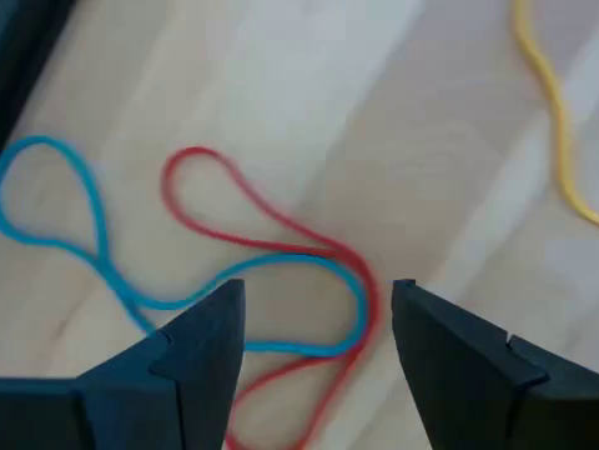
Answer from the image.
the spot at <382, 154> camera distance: 13 centimetres.
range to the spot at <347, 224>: 13 centimetres.
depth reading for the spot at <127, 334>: 14 centimetres.
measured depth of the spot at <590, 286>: 13 centimetres.
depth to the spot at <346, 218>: 13 centimetres.
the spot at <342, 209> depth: 13 centimetres.
